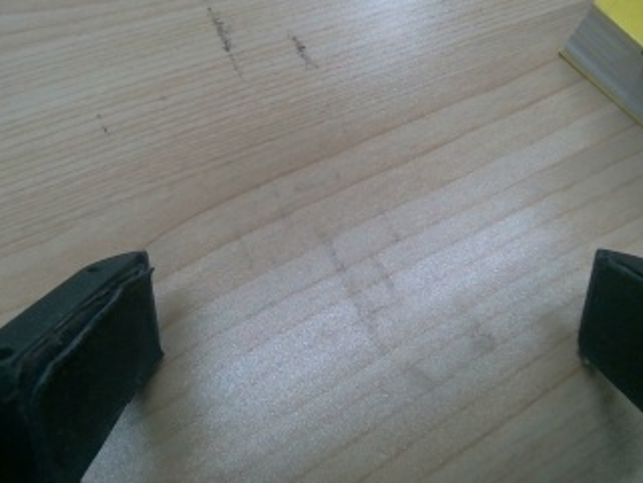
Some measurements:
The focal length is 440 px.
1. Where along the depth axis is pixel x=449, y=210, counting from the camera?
Approx. 11.2 centimeters
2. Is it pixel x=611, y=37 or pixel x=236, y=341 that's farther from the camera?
Pixel x=611, y=37
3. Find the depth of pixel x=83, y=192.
Approx. 11.5 centimeters
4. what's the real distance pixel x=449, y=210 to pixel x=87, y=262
Approx. 9.1 centimeters
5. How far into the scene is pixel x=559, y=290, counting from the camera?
Approx. 10.2 centimeters
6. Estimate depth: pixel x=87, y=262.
Approx. 10.6 centimeters
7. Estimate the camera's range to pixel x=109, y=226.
Approx. 11.0 centimeters
